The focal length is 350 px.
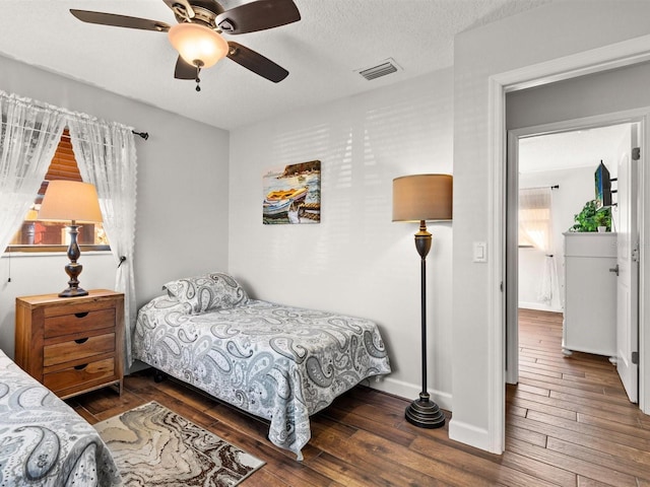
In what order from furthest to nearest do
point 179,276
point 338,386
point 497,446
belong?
point 179,276 → point 338,386 → point 497,446

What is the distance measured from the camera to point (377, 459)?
1938 millimetres

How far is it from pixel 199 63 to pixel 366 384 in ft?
8.41

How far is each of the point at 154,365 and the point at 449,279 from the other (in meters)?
2.46

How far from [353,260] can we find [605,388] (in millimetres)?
2325

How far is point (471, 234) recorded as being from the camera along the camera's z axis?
207 centimetres

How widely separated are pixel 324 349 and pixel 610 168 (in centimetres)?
532

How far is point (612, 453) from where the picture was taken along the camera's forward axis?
6.52 ft

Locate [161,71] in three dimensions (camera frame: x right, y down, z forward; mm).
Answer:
(-1216, -1285, 2605)

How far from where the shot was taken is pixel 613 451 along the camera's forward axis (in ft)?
6.55

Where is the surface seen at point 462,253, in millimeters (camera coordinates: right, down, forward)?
(831, 58, 2107)

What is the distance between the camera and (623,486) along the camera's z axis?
5.61 feet

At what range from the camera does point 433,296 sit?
8.63 feet

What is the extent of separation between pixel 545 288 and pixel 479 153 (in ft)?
16.7

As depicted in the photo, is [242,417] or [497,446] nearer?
[497,446]

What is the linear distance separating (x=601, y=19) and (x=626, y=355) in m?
2.54

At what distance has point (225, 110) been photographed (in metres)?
3.36

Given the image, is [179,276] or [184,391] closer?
[184,391]

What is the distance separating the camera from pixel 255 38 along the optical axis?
2186mm

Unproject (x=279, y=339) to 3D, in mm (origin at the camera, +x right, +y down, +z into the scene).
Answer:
(-291, 617, 2246)

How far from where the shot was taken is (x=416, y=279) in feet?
8.83

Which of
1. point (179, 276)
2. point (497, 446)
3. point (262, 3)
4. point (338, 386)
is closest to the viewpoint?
point (262, 3)
